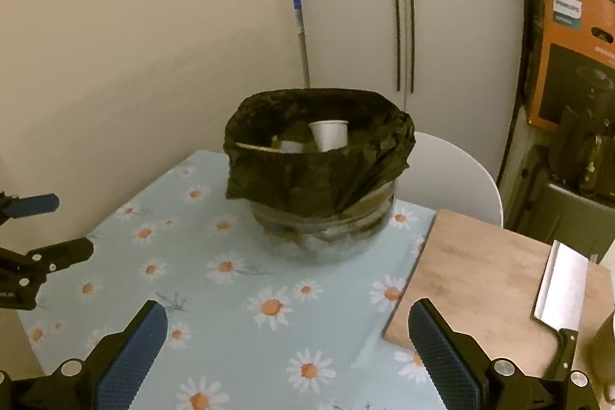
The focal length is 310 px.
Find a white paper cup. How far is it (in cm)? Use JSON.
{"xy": [330, 133], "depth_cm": 45.5}
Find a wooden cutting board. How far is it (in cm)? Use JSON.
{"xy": [479, 272], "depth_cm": 35.9}
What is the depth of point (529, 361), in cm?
24.9
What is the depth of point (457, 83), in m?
1.058
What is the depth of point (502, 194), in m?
1.131
